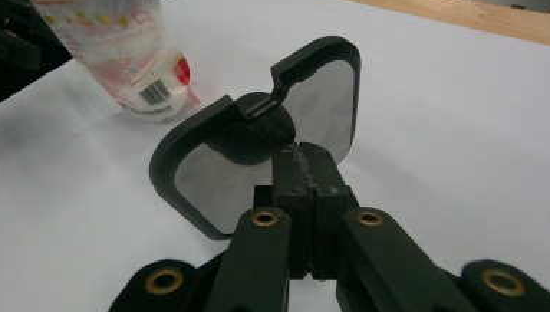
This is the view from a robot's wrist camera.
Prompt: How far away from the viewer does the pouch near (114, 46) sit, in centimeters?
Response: 25.8cm.

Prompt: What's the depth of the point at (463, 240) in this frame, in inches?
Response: 7.6in.

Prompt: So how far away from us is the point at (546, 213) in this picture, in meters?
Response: 0.190m.

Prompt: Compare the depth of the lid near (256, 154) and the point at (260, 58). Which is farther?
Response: The point at (260, 58).

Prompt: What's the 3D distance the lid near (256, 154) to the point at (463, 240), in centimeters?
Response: 15.0cm.

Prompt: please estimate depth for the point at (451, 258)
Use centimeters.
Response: 18.9cm.

